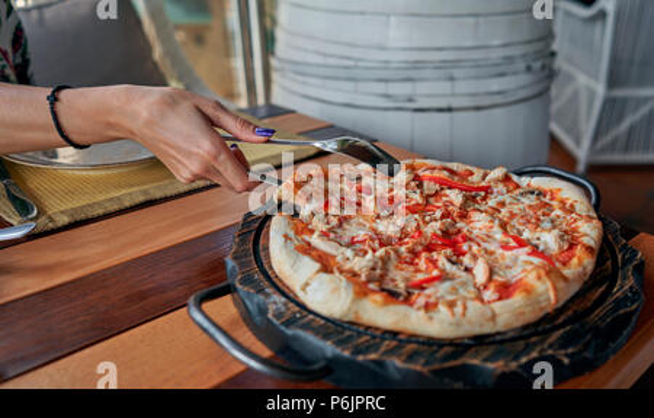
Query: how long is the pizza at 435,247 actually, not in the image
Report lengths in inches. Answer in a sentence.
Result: In the real world, the longest dimension of the pizza at 435,247 is about 10.7 in.
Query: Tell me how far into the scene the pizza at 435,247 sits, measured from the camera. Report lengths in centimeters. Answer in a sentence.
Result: In this image, the depth of the pizza at 435,247 is roughly 64.6 cm.
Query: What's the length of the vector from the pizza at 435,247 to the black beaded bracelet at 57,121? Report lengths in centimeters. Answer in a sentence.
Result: The straight-line distance between the pizza at 435,247 and the black beaded bracelet at 57,121 is 37.2 cm.
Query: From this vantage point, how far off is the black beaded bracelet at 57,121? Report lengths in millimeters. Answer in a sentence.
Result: From the lens, the black beaded bracelet at 57,121 is about 724 mm away.
